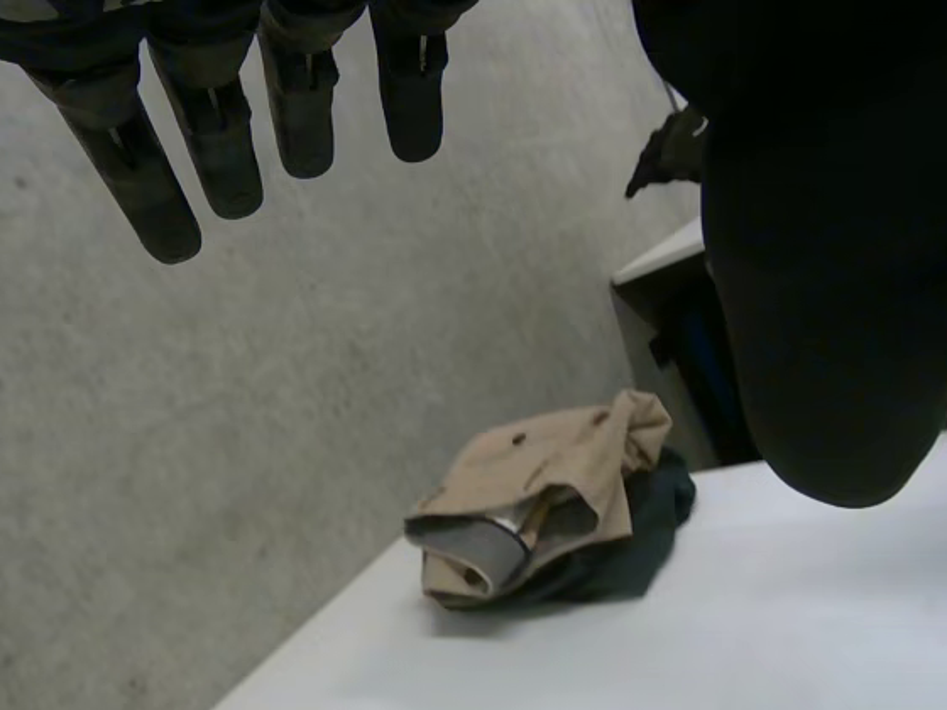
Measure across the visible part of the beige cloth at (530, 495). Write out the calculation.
True size ≈ 25.7 cm
Endpoints: (422, 546), (666, 433)
Size in pixels = √((666 − 422)² + (546 − 433)²) = 269 px
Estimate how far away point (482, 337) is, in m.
1.243
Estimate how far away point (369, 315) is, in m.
1.038
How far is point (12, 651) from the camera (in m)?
0.601
